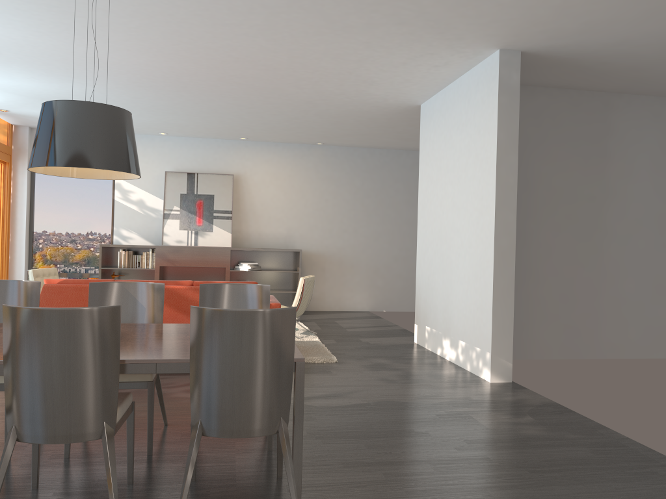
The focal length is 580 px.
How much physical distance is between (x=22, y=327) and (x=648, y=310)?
682cm

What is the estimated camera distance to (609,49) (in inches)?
211

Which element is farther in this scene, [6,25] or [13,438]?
[6,25]

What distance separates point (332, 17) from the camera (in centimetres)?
480

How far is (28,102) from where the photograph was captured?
8145 millimetres

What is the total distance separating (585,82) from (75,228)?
27.7 ft

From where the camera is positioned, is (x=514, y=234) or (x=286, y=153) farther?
(x=286, y=153)

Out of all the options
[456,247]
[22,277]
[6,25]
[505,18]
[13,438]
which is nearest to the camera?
[13,438]

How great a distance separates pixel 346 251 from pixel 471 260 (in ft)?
17.2

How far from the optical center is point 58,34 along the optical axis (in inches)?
211

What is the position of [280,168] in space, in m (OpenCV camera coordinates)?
(-0.98, -1.42, 10.80)

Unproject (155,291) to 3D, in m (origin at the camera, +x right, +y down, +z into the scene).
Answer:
(-1.19, 0.31, 3.86)

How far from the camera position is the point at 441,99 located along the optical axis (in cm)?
690

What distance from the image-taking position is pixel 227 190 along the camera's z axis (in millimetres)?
10440

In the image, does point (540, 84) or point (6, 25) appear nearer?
point (6, 25)

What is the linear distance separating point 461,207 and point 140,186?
6388mm

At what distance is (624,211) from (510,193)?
88.8 inches

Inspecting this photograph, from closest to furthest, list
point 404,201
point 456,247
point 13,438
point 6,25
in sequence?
point 13,438
point 6,25
point 456,247
point 404,201

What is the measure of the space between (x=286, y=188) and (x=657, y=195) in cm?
617

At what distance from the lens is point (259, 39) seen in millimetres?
5369

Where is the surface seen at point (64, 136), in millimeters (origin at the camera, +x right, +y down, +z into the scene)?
(-1336, -537, 2872)

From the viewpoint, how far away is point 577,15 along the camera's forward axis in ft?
15.2

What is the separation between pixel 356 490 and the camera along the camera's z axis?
2.95 m
